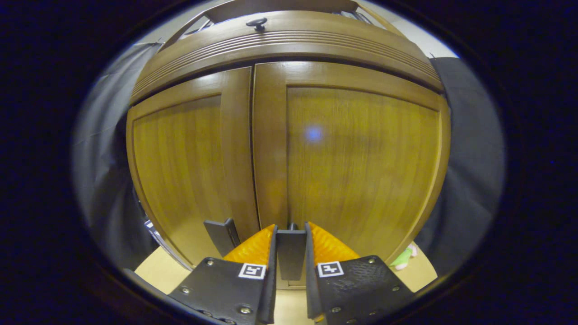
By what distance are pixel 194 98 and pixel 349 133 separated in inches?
6.54

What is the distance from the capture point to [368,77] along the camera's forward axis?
0.100 meters

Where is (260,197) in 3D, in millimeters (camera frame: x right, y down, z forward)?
(-28, 36, 142)

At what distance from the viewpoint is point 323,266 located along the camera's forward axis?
6.1 centimetres

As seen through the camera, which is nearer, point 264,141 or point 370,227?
point 264,141

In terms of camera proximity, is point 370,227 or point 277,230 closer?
point 277,230

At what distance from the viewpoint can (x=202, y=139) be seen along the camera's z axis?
0.429ft

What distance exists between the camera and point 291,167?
13.3 cm

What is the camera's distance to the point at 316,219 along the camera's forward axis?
0.150m

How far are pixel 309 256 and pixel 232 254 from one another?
0.177ft

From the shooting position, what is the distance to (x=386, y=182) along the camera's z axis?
13.4 cm

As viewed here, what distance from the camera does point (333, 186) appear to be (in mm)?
137

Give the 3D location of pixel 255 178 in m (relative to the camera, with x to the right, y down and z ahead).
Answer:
(-0.032, 0.013, 0.136)

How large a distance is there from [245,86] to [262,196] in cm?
12.3

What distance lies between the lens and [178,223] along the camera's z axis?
0.180m

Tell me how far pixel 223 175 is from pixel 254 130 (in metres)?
0.064

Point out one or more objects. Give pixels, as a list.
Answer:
- wooden shoe cabinet [343, 41]

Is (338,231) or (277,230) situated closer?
(277,230)
